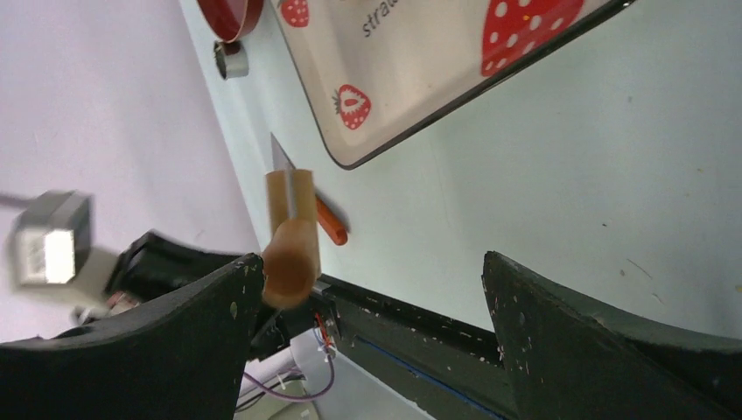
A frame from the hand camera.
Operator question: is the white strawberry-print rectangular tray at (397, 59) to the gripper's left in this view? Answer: No.
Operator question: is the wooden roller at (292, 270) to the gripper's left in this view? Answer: Yes.
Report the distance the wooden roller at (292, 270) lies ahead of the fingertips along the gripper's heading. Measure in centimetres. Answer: 1.5 cm.
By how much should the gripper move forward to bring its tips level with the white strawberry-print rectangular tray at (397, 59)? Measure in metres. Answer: 0.213 m.
